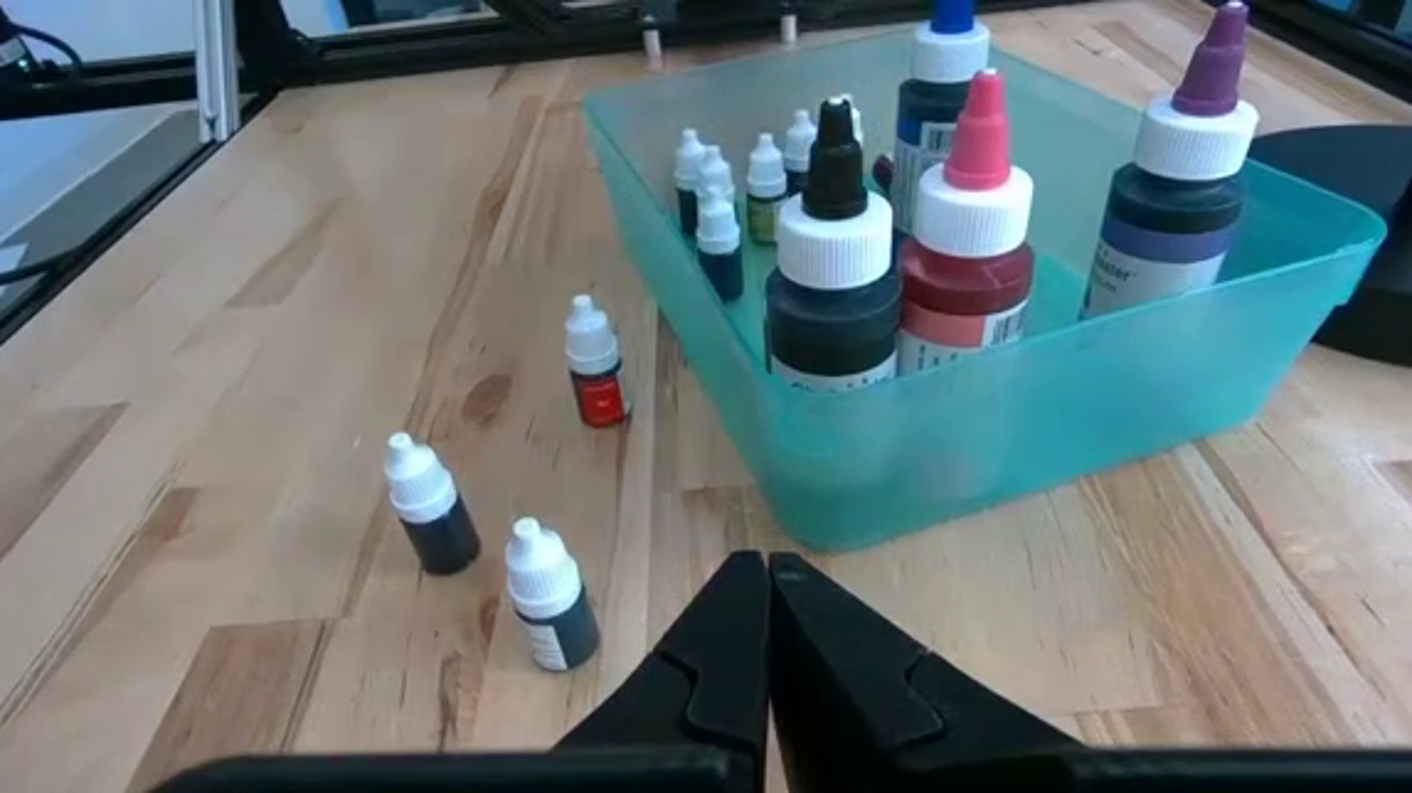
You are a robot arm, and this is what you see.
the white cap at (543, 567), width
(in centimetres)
1.8

